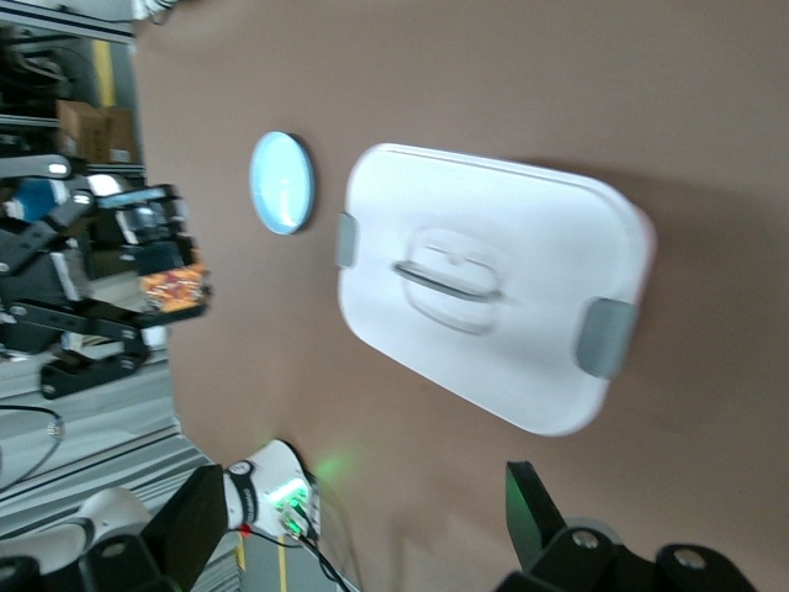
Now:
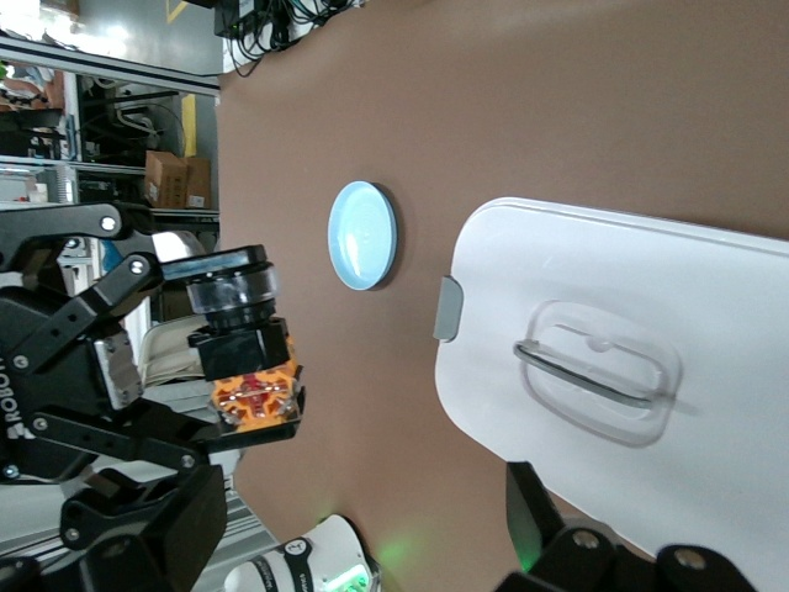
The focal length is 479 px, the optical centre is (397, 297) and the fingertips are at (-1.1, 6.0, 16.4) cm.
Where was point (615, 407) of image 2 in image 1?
[465, 306]
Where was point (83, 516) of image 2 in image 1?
[55, 375]
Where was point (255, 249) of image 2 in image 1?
[170, 187]
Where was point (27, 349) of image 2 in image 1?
[6, 258]
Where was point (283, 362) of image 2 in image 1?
[192, 264]
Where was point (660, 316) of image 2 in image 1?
[492, 233]
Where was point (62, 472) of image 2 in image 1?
[36, 346]
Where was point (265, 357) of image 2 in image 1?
[179, 260]
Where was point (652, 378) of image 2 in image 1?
[489, 280]
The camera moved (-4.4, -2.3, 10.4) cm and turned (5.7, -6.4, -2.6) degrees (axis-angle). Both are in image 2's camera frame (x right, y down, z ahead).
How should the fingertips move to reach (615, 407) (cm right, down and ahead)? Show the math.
Match in image 1: (465, 306)
Lens distortion: small
With the camera's turn undone = (465, 306) rotated by (-5.7, 6.4, 2.6) degrees = (520, 359)
Parallax in x = 520 - 615 = -95 px
Pixels from centre = 520 - 397 = 123 px
Depth = (focal length * move right - pixels from centre * move ahead) / parallax = (479 * (-4.4) - 123 * 10.4) / (-95) = (-2107.6 - 1279.2) / (-95) = -3386.8 / (-95) = 35.7 cm
Right of the camera ~ 16.4 cm
Down from the camera ~ 8.3 cm
From the fingertips = (right, down, depth) - fingertips = (16.4, 8.3, 35.7) - (-1.1, 6.0, 16.4) = (17.5, 2.3, 19.3) cm
Between the fingers? no
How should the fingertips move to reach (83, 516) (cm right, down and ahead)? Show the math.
Match in image 1: (55, 375)
Lens distortion: small
With the camera's turn undone = (55, 375) rotated by (-5.7, 6.4, 2.6) degrees = (121, 404)
Parallax in y = 404 - 516 = -112 px
Pixels from centre = 404 - 297 = 107 px
Depth = (focal length * move down - pixels from centre * move ahead) / parallax = (479 * (-2.3) - 107 * 10.4) / (-112) = (-1101.7 - 1112.8) / (-112) = -2214.5 / (-112) = 19.8 cm
Right of the camera ~ -13.2 cm
Down from the camera ~ 9.1 cm
From the fingertips = (right, down, depth) - fingertips = (-13.2, 9.1, 19.8) - (-1.1, 6.0, 16.4) = (-12.1, 3.1, 3.4) cm
Between the fingers? no
